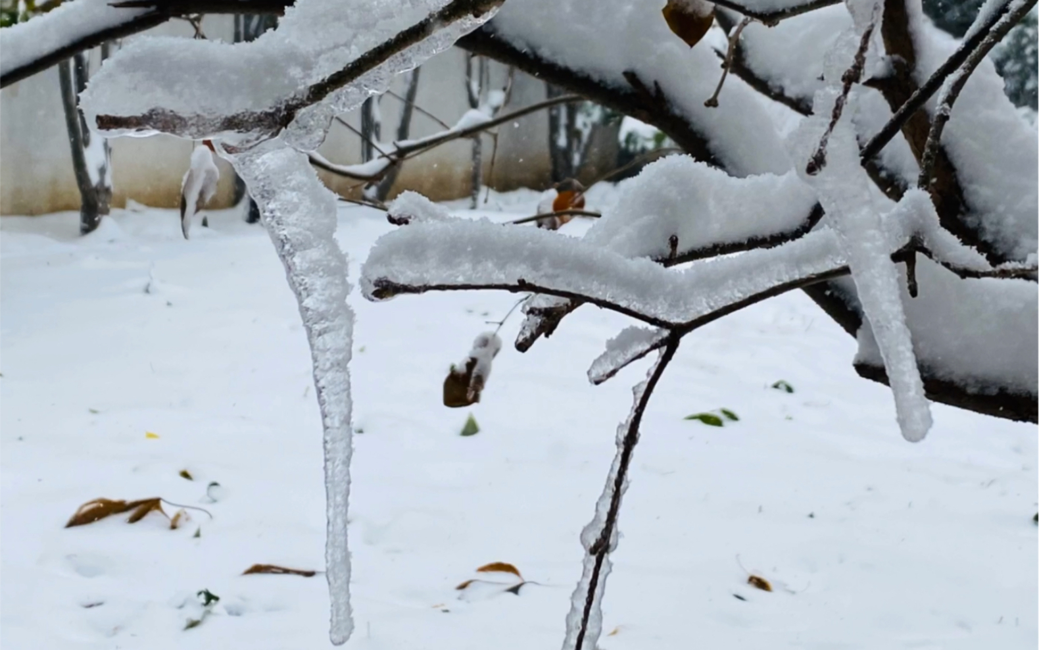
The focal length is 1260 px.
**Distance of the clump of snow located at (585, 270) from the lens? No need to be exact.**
0.61 m

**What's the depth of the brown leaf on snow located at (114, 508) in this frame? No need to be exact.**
1.50 m

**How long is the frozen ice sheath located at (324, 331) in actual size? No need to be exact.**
0.23 m

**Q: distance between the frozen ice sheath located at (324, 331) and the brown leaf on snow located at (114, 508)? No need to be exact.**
1.01 m

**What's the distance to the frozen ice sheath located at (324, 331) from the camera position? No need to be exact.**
0.59 m

